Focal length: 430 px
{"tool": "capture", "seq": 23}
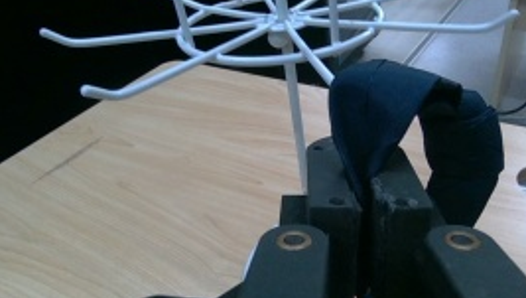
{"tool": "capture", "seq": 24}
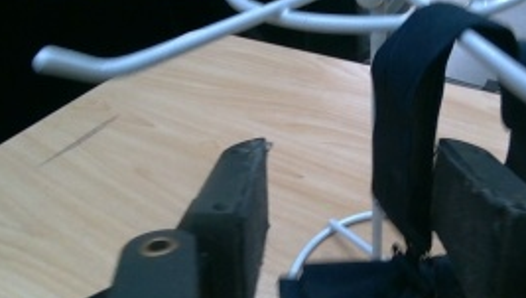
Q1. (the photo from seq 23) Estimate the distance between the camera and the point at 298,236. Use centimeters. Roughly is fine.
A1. 7

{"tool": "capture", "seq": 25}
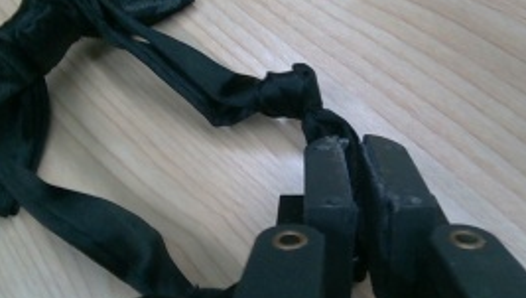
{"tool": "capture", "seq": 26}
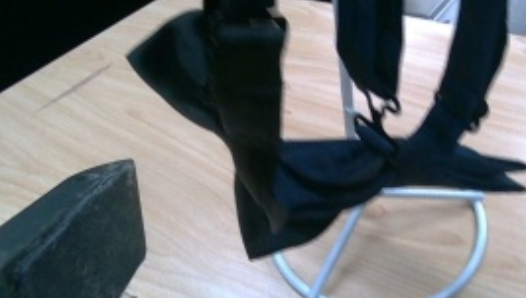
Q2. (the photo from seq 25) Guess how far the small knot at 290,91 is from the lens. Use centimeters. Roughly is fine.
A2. 10

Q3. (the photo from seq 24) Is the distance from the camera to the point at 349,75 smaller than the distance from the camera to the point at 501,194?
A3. Nope.

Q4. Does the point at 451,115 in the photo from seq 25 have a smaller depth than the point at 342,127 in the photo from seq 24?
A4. Yep.

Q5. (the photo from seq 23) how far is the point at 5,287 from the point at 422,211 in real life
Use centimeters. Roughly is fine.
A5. 40

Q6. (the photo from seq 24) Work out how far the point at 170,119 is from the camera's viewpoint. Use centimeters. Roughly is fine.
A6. 46

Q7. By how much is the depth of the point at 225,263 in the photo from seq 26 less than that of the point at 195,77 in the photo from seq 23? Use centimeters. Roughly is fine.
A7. 36

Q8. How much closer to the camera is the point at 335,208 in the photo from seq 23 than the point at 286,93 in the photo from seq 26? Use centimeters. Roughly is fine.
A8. 31

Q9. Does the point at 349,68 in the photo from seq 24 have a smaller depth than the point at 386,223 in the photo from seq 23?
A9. Nope.

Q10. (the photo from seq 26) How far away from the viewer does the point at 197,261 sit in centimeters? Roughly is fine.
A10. 27

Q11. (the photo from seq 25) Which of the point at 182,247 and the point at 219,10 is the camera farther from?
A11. point at 219,10

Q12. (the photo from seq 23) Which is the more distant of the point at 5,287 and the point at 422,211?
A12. point at 5,287

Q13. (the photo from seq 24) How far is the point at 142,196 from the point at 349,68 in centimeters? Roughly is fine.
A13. 26

